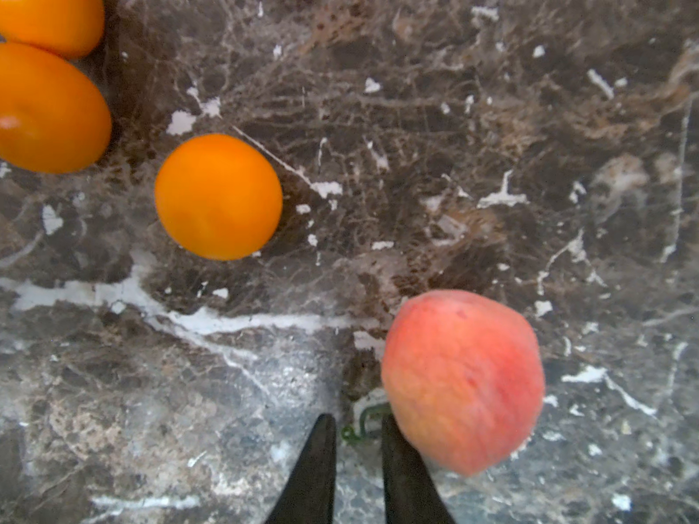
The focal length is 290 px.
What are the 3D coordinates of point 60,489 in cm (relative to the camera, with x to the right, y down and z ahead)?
(-12.1, 8.9, 12.7)

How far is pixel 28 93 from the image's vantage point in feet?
0.268

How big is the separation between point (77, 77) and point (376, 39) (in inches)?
3.62

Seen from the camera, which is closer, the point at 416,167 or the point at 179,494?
the point at 416,167

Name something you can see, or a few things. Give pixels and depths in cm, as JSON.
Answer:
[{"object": "green stem", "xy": [361, 428], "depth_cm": 10.7}]

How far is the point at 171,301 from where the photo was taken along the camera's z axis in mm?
112

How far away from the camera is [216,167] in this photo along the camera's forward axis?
0.249 ft

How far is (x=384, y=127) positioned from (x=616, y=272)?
0.086m

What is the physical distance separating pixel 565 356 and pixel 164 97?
160 millimetres

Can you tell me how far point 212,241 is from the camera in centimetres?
7.9

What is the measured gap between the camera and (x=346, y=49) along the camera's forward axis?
0.314 ft

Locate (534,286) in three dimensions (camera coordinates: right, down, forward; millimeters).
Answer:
(61, 7, 95)

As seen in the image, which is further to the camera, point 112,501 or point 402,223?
point 112,501

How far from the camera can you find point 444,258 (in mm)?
98

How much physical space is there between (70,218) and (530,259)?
16.6cm

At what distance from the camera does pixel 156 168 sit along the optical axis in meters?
0.108

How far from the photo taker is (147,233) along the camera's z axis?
111 mm
